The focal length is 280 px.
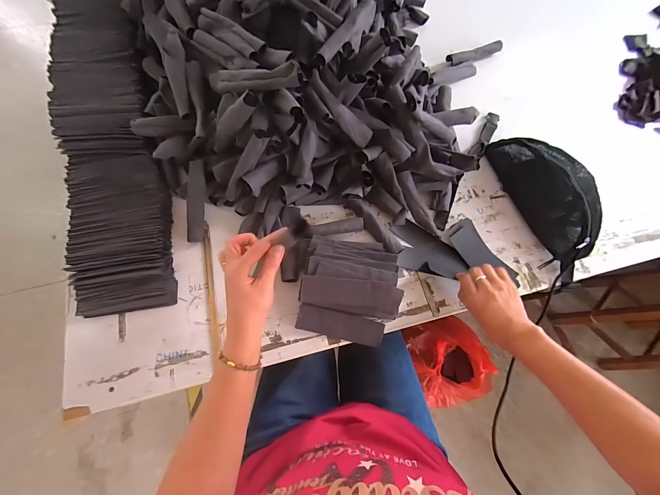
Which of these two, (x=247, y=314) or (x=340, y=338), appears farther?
(x=340, y=338)

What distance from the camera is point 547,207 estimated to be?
21.82 inches

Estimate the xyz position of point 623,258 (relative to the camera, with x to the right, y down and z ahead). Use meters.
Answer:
(0.583, 0.022, 0.563)

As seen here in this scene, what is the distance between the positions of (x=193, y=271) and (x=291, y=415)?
12.13 inches

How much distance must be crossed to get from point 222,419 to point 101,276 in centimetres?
35.1

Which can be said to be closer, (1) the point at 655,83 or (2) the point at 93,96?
(2) the point at 93,96

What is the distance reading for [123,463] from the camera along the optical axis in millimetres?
1065

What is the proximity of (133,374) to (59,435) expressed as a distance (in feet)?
3.691

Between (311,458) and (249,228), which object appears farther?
(249,228)

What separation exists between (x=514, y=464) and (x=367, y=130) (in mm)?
1361

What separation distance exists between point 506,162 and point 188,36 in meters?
0.677

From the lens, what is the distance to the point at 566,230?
1.739 ft

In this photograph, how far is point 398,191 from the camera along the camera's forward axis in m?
0.539

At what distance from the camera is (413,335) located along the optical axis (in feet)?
3.417

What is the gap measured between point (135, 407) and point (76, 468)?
1.044 feet

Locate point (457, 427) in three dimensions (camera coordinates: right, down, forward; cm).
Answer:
(49.6, 70.1, 109.9)

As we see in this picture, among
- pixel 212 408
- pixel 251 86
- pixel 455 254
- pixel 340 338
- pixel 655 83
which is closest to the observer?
pixel 212 408

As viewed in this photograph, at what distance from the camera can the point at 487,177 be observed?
0.606 metres

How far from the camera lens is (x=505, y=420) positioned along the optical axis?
1132 millimetres

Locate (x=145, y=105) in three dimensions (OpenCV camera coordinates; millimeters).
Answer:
(-346, -268, 527)

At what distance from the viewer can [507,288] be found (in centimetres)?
43.9

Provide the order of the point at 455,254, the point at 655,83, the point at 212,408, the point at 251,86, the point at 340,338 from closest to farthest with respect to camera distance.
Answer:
the point at 212,408
the point at 251,86
the point at 340,338
the point at 455,254
the point at 655,83

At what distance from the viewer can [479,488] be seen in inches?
39.83
